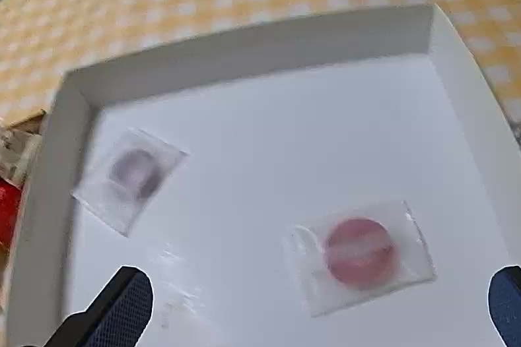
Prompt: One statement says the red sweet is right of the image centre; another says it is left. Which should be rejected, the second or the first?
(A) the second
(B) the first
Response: A

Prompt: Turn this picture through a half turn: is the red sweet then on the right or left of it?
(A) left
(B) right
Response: A

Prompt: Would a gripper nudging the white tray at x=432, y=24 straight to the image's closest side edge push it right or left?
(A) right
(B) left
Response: A

